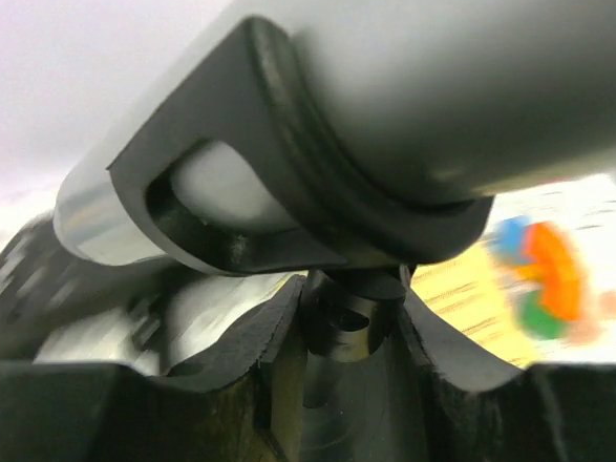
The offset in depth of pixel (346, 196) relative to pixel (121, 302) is -47.4 centimetres.
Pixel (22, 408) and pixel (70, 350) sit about 54.9 centimetres from each other.
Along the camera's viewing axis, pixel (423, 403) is 6.8 centimetres out.
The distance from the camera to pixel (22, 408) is 3.4 centimetres.
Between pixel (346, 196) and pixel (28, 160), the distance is 66.8 centimetres.
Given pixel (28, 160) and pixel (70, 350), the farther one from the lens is pixel (28, 160).
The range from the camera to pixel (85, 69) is 52.7 centimetres.
